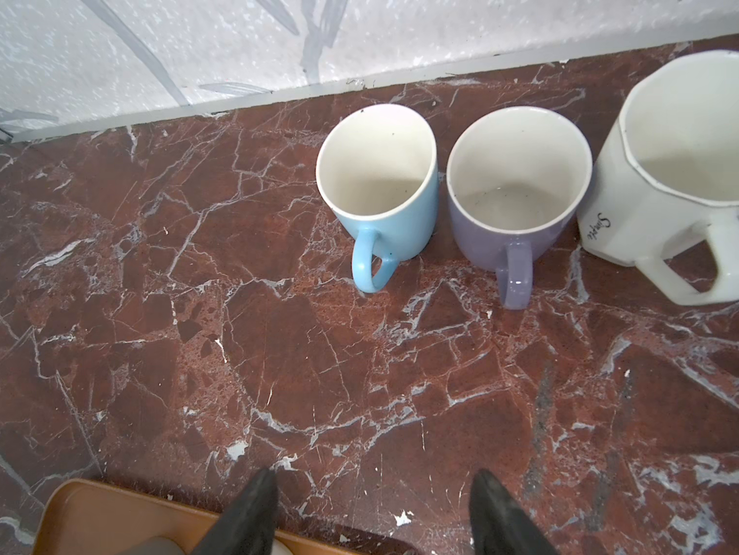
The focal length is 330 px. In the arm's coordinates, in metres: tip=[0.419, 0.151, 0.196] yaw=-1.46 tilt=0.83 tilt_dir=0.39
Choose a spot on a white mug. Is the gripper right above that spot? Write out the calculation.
White mug: pixel (704, 152)
Spot straight below the gripper: (430, 438)
Error right in the picture ≈ 0.189 m
Error up in the picture ≈ 0.164 m
Picture right, in the arm's axes = (cos(yaw), sin(yaw)) = (cos(-1.46), sin(-1.46)) = (0.111, -0.994)
Picture up, in the arm's axes = (-sin(yaw), cos(yaw)) = (0.994, 0.111)
Move = error right × picture right + error up × picture up = 0.189 × (0.111, -0.994) + 0.164 × (0.994, 0.111) = (0.184, -0.170) m
Target = tip + move = (0.419, 0.151) + (0.184, -0.170) = (0.603, -0.019) m
Distance to move = √(0.184² + (-0.170)²) = 0.251 m
Lined up (within 0.02 m)? 0.251 ≥ 0.02, so no
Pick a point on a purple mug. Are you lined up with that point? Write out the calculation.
Purple mug: pixel (516, 186)
Spot straight below the gripper: (430, 438)
Error right in the picture ≈ 0.088 m
Error up in the picture ≈ 0.190 m
Picture right, in the arm's axes = (cos(yaw), sin(yaw)) = (cos(-1.46), sin(-1.46)) = (0.111, -0.994)
Picture up, in the arm's axes = (-sin(yaw), cos(yaw)) = (0.994, 0.111)
Move = error right × picture right + error up × picture up = 0.088 × (0.111, -0.994) + 0.190 × (0.994, 0.111) = (0.199, -0.066) m
Target = tip + move = (0.419, 0.151) + (0.199, -0.066) = (0.618, 0.085) m
Distance to move = √(0.199² + (-0.066)²) = 0.210 m
Lined up (within 0.02 m)? 0.210 ≥ 0.02, so no
